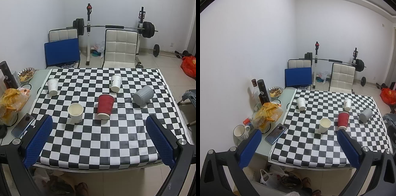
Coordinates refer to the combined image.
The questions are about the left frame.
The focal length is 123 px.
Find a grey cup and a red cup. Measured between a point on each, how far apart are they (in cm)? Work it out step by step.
Grey cup: at (143, 95), depth ≈ 65.7 cm
Red cup: at (105, 106), depth ≈ 60.9 cm
Gap in the image plane ≈ 22.1 cm
Depth gap = 65.7 - 60.9 = 4.8 cm
Distance = √(gap in the image plane² + depth gap²) = √(22.1² + 4.8²) = 22.6 cm
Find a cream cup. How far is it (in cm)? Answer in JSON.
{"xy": [75, 112], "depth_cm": 56.4}
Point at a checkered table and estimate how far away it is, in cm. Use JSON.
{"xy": [100, 141], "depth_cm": 53.2}
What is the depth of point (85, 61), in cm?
249.2
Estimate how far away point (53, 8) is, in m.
1.585
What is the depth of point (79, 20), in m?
1.997
